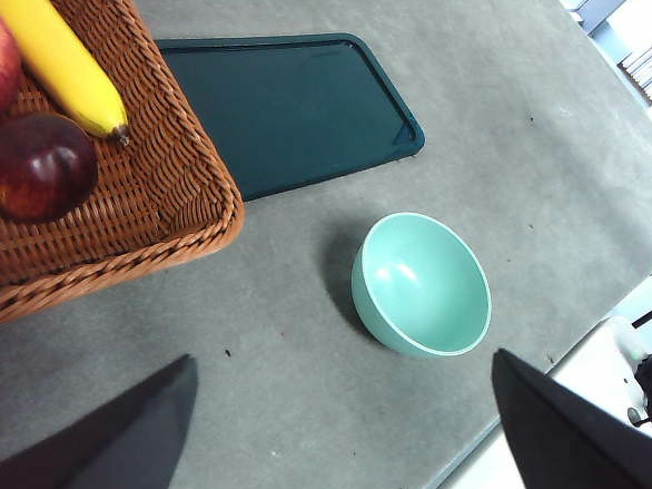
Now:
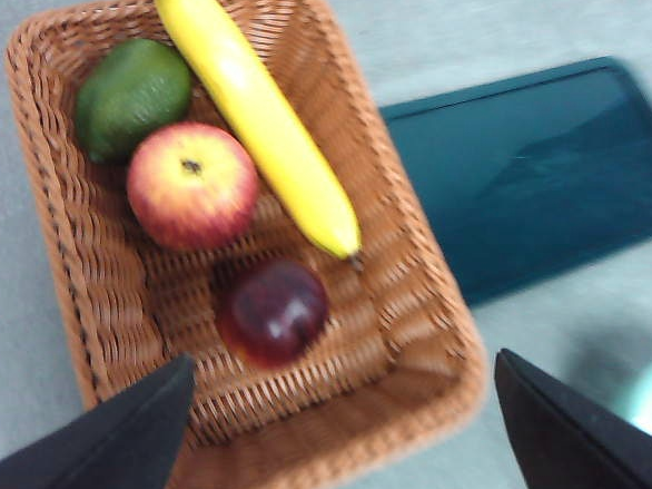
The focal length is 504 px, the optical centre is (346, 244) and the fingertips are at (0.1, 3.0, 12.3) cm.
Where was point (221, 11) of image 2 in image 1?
out of view
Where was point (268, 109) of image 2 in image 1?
[30, 1]
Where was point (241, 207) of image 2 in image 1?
[0, 64]
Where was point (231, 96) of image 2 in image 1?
out of view
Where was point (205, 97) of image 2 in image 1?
out of view
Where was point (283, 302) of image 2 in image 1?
[46, 139]
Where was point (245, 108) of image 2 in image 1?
[9, 0]
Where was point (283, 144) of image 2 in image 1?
[47, 33]
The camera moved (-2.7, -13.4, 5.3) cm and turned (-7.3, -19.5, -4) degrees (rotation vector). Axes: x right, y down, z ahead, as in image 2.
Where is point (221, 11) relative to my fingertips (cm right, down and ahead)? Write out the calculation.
In image 1: out of view, so can't triangulate
Depth by eye ≈ 29.8 cm
Right of the camera = (x - centre x) * depth / focal length = (221 - 346) * 29.8 / 504 = -7.4 cm
Down from the camera = (y - centre y) * depth / focal length = (11 - 244) * 29.8 / 504 = -13.8 cm
From the fingertips = (right, down, depth) - fingertips = (-7.4, -13.8, 29.8) - (0.1, 3.0, 12.3) = (-7.5, -16.8, 17.5) cm
Would the fingertips close on that exact spot? no
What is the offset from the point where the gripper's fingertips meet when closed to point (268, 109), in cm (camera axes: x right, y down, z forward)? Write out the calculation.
In image 1: (30, 1)
Lens distortion: small
Without the rotation = (30, 1) rotated by (7.3, 19.5, 4) degrees = (238, -59)
Shift in y = -59 - 109 = -168 px
Pixels from centre = -59 - 244 = -303 px
Depth = (focal length * move down - pixels from centre * move ahead) / shift = (504 * (-13.4) - (-303) * 5.3) / (-168) = (-6753.6 - (-1605.9)) / (-168) = -5147.7 / (-168) = 30.6 cm
Right of the camera = (x - centre x) * depth / focal length = (268 - 346) * 30.6 / 504 = -4.7 cm
Down from the camera = (y - centre y) * depth / focal length = (109 - 244) * 30.6 / 504 = -8.2 cm
From the fingertips = (right, down, depth) - fingertips = (-4.7, -8.2, 30.6) - (0.1, 3.0, 12.3) = (-4.8, -11.2, 18.3) cm
Would the fingertips close on that exact spot? no
